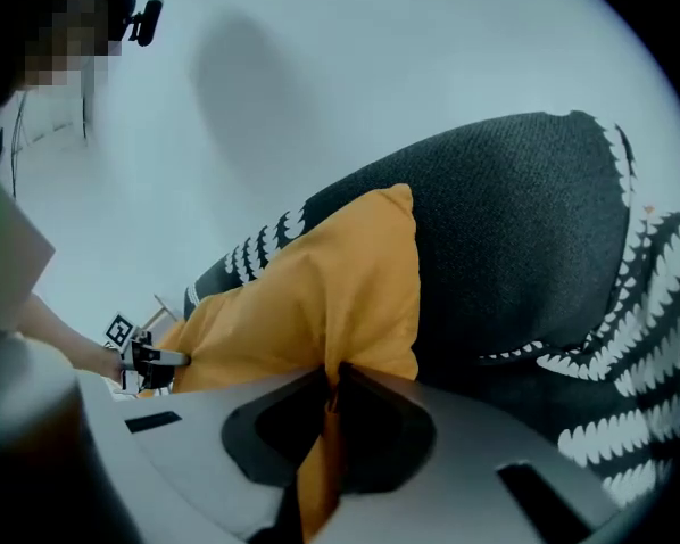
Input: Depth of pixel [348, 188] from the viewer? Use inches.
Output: I'd say 8.7 in.
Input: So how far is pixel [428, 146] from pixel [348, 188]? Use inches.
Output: ~4.5 in
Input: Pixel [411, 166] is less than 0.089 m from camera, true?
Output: No.
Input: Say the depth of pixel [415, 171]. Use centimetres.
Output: Close to 17.9 cm.
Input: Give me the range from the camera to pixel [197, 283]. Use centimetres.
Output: Maybe 63.8 cm.
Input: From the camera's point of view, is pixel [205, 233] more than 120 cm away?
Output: No.
